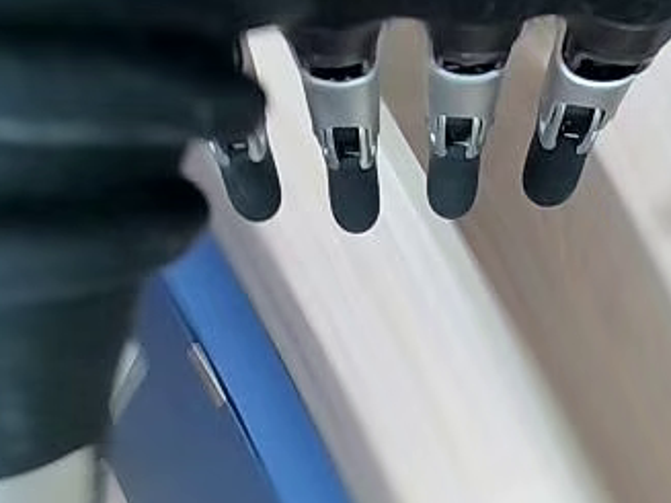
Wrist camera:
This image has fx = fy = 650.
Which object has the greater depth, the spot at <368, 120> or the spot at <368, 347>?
the spot at <368, 347>
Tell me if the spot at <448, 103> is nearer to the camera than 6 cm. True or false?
false
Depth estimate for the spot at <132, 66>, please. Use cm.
approximately 5.0 cm
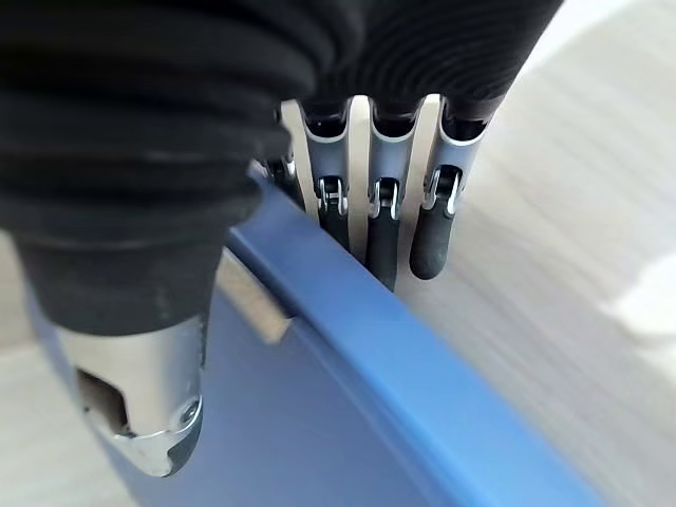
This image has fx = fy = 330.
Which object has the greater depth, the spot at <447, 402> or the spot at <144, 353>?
the spot at <447, 402>
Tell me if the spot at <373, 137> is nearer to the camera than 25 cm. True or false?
true
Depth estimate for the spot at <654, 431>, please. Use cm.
approximately 10.8 cm
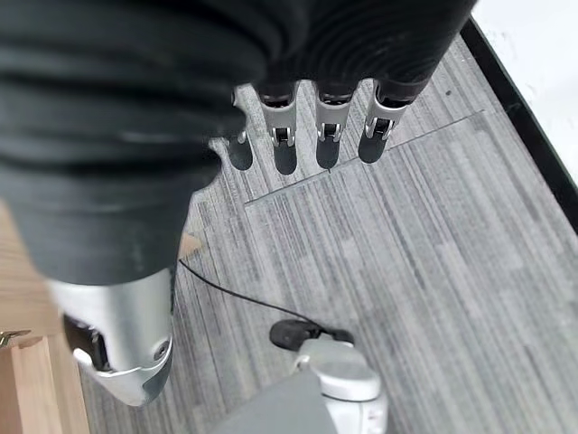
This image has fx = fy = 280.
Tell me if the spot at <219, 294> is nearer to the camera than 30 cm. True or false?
false
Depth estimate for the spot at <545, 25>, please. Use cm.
approximately 51.2 cm
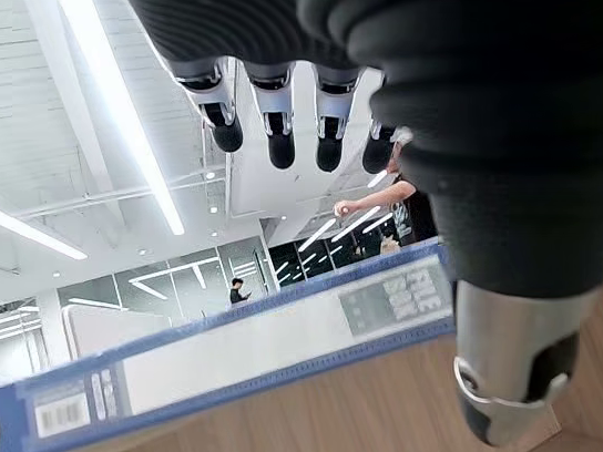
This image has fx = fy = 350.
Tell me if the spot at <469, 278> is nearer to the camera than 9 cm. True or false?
true
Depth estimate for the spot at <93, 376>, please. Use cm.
approximately 15.8 cm
